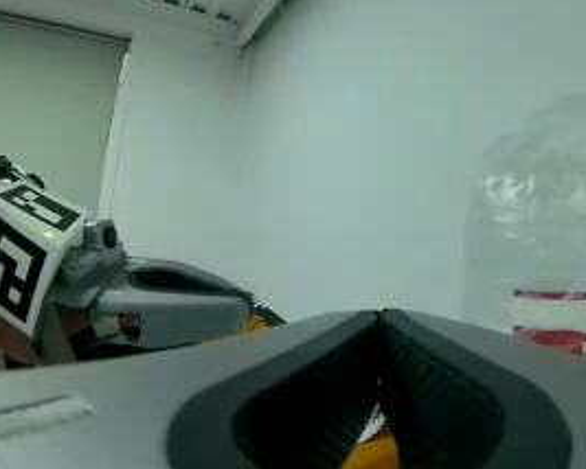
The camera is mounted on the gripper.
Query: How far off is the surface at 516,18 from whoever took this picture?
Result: around 57.4 centimeters
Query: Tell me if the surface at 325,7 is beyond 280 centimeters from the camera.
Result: nope
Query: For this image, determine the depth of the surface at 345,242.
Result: around 130.6 centimeters
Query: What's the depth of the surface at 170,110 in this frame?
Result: around 272.0 centimeters
